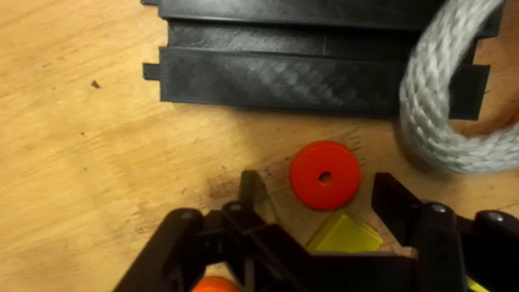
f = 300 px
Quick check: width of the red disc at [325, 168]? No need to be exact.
0.04 m

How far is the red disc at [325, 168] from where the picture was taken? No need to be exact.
0.15 m

